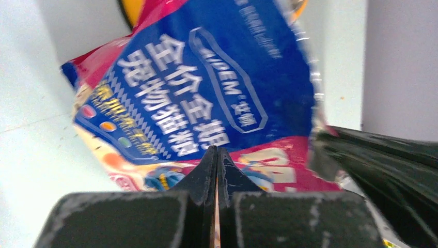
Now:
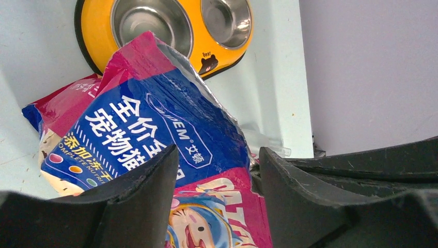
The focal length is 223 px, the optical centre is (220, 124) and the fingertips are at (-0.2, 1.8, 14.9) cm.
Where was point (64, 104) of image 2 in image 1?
[99, 59]
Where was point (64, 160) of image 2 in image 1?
[96, 114]
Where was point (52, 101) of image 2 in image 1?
[88, 58]
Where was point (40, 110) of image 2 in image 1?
[77, 67]
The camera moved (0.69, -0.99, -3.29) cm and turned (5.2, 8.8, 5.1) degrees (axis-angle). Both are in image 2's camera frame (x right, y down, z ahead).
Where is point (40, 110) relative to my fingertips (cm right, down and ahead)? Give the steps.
Same point in image 1: (77, 67)
Lens distortion: small
With the camera's turn undone = (77, 67) rotated by (-5.2, -8.8, -5.1) degrees = (22, 98)
Shift in x = 22 - 40 = -18 px
Pixels from centre = 22 - 220 = -198 px
Depth = (focal length * move right - pixels from centre * move ahead) / shift = (223 * 0.69 - (-198) * (-3.29)) / (-18) = (153.87 - 651.42) / (-18) = -497.55 / (-18) = 27.6 cm
Right of the camera: about -22.6 cm
Down from the camera: about -1.7 cm
Offset = (right, down, depth) - fingertips = (-22.6, -1.7, 27.6) - (-0.2, 1.8, 14.9) = (-22.4, -3.5, 12.7) cm
Is that point where the fingertips would close? no
